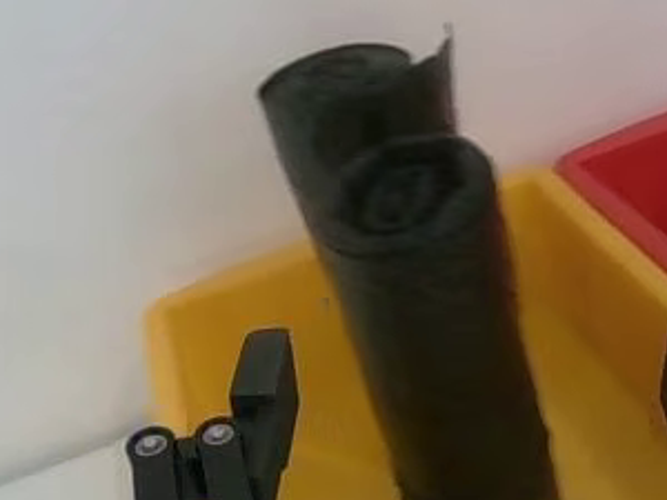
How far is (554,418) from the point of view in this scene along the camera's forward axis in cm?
37.0

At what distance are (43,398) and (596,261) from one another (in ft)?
0.83

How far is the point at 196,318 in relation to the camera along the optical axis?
0.40 meters

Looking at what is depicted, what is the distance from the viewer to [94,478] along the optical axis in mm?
415

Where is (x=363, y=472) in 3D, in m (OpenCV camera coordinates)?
(0.013, 0.094, 0.372)

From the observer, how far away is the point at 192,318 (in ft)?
1.30

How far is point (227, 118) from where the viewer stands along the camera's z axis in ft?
1.24

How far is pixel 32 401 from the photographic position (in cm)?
41.2

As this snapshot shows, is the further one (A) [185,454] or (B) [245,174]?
(B) [245,174]

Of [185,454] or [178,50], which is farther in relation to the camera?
[178,50]

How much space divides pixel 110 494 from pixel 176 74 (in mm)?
187

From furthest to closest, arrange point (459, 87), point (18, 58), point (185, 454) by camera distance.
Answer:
1. point (459, 87)
2. point (18, 58)
3. point (185, 454)

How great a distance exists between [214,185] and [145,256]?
4.2cm

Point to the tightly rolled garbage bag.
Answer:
(430, 330)

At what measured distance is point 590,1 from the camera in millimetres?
414

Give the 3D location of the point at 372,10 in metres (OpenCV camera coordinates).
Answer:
(0.018, -0.104, 0.382)

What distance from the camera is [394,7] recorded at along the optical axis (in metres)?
0.39

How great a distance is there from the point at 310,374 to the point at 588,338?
0.431ft
